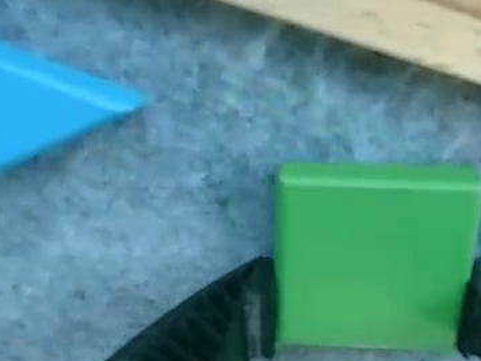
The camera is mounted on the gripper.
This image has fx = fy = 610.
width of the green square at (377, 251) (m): 0.034
